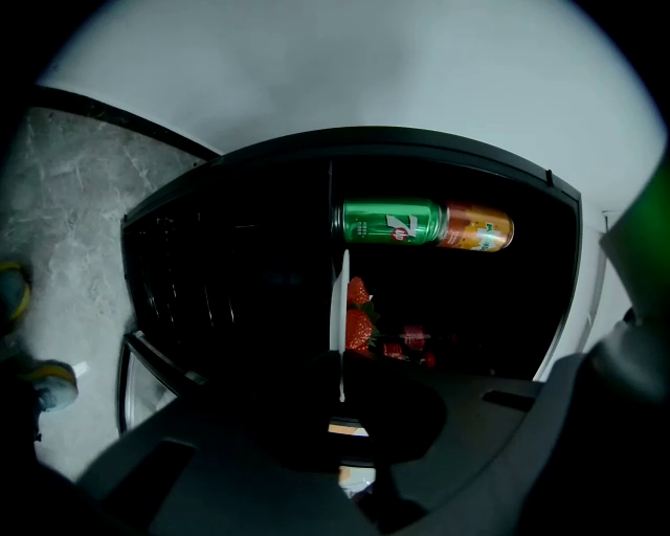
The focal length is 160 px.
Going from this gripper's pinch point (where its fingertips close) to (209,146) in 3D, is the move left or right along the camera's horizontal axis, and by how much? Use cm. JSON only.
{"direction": "left", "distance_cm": 52.7}

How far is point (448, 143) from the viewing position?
0.10m

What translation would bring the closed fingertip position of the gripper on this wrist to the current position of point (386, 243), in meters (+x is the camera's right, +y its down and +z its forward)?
(0.051, -0.083, 0.070)

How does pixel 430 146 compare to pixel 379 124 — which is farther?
pixel 379 124

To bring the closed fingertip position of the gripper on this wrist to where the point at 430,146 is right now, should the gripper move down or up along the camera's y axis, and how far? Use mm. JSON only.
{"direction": "up", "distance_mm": 163}

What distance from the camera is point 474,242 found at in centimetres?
14.9

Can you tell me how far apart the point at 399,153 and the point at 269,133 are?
1.970 feet

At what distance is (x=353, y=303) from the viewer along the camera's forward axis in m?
0.14

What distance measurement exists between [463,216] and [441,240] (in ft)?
0.12

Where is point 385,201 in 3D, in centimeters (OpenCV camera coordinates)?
(5.2, -7.1, 15.6)

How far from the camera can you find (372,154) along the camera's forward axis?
0.388 ft

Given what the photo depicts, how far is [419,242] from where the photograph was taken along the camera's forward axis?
16.9cm

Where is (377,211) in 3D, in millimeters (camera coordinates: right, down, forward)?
(43, -59, 158)

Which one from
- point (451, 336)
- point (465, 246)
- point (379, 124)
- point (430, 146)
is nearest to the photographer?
point (430, 146)

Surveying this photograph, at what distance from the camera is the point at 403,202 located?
0.504 ft

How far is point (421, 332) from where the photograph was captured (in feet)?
0.89

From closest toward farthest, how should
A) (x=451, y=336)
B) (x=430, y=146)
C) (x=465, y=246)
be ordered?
(x=430, y=146), (x=465, y=246), (x=451, y=336)

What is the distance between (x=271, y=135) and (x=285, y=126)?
7.7 centimetres

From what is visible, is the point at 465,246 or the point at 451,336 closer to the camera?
the point at 465,246

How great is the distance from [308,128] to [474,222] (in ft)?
1.93

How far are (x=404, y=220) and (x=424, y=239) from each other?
3.4 cm

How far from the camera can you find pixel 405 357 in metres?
0.21

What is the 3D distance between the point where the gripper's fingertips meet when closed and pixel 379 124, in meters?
0.60

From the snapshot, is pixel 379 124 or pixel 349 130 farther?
pixel 379 124

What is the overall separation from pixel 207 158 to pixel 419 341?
3.330ft

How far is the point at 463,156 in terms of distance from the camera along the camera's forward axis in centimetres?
10.4

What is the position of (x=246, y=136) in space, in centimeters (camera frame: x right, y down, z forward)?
(-33.9, -49.9, 44.7)
